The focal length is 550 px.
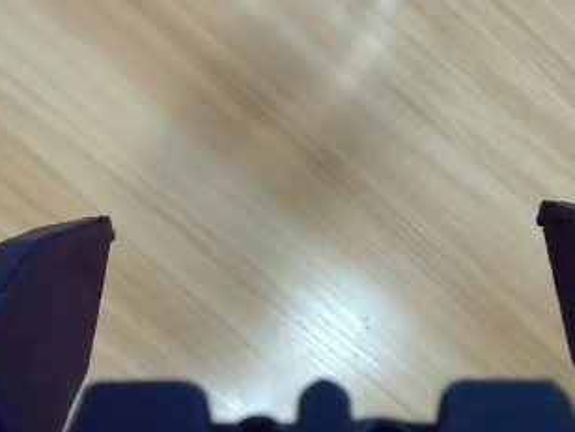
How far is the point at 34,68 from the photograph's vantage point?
13.24 inches

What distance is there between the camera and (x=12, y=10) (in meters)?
0.337

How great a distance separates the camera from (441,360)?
334 millimetres

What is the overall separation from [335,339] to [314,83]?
15.6cm

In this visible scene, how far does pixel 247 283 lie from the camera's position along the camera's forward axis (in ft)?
1.094

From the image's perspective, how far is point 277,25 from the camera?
341mm

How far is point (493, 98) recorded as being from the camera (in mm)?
342

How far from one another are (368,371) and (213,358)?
9.4 cm

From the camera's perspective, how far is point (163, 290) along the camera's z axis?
1.090 ft

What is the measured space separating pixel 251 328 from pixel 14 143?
17.4 cm

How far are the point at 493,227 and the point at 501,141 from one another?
0.054m

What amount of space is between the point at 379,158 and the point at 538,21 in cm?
13.2

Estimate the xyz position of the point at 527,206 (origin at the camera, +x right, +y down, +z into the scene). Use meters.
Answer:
(0.150, -0.006, 0.340)

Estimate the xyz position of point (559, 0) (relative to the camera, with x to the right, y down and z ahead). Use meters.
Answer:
(0.170, -0.134, 0.346)

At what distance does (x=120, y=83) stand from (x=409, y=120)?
17.4cm

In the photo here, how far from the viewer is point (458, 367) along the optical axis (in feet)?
1.096

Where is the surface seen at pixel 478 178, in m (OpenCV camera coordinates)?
(0.119, -0.023, 0.340)

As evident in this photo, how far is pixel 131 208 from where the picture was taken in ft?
1.096
